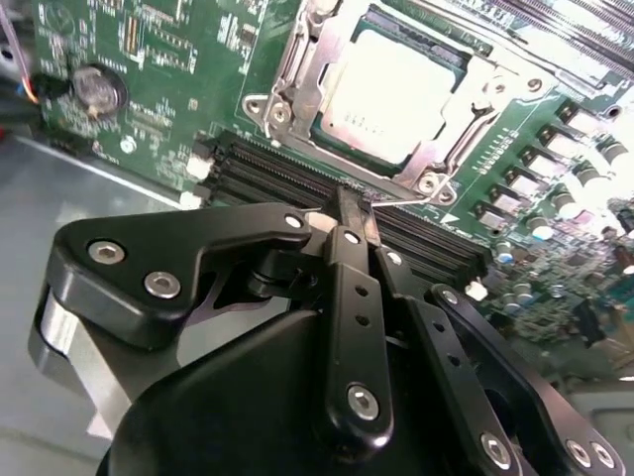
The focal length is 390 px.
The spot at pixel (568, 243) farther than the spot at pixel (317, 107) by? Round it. 3 centimeters
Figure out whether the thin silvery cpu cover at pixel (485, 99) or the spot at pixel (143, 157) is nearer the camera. The thin silvery cpu cover at pixel (485, 99)
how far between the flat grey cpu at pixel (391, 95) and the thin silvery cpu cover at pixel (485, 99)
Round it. 3 centimeters
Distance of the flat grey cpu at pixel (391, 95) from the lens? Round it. 15 centimeters
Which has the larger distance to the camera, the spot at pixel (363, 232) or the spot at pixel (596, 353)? The spot at pixel (596, 353)
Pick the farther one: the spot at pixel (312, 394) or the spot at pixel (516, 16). The spot at pixel (516, 16)
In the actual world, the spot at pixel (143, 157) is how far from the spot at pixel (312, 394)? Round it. 17 centimeters
